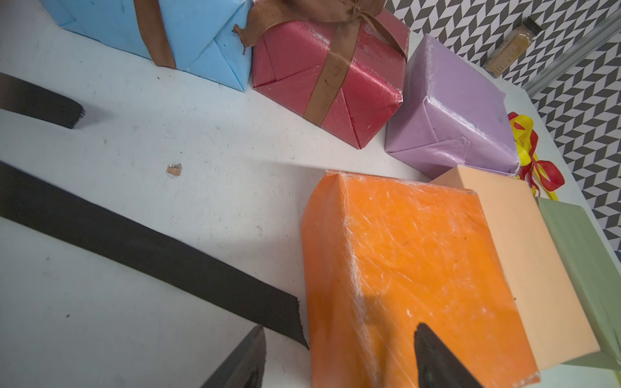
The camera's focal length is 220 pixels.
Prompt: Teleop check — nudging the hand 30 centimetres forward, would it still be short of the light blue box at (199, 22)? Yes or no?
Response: No.

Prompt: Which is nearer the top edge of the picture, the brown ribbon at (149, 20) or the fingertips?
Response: The brown ribbon at (149, 20) is nearer the top of the picture than the fingertips.

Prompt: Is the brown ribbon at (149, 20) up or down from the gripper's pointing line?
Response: You'd move up.

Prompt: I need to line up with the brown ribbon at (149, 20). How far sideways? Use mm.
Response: Maybe 130 millimetres to the left.

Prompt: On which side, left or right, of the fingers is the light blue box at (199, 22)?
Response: Left!

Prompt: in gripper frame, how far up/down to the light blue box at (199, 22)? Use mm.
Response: Move 129 millimetres up.

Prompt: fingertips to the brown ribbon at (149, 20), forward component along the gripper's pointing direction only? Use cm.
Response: About 13.9 centimetres, forward only.

